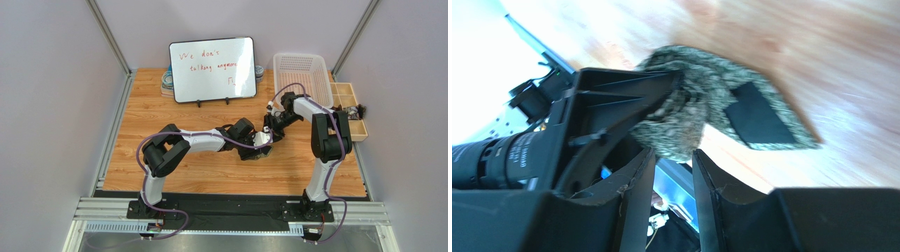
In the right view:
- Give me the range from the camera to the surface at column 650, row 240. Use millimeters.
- 925 mm
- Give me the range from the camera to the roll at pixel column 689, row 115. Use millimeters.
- 170 mm
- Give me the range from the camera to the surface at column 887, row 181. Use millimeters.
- 117 mm
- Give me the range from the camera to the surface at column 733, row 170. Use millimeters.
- 249 mm
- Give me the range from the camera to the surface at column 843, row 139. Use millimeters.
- 119 mm
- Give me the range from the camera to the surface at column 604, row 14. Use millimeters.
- 217 mm
